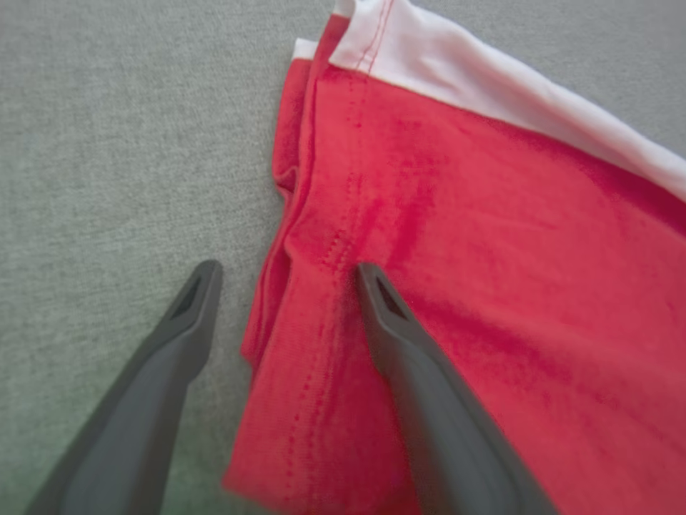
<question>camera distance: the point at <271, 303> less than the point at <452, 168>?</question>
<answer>Yes</answer>
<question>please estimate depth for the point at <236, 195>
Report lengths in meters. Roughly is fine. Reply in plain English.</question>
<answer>Roughly 0.10 m from the viewpoint.</answer>
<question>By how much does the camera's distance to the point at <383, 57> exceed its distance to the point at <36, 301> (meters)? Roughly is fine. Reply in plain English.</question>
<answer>My estimate is 0.04 m.</answer>
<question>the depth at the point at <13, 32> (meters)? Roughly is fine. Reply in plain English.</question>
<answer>The point at <13, 32> sits about 0.10 m away.</answer>
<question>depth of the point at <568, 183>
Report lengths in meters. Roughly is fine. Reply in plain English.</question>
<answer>It's 0.14 m away.</answer>
